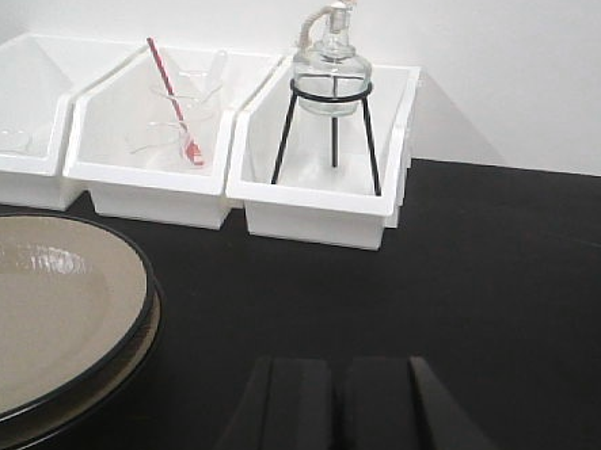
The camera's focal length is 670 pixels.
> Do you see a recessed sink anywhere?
No
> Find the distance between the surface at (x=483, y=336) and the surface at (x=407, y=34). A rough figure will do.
Roughly 365 millimetres in a straight line.
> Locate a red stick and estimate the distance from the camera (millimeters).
(x=178, y=111), 759 millimetres
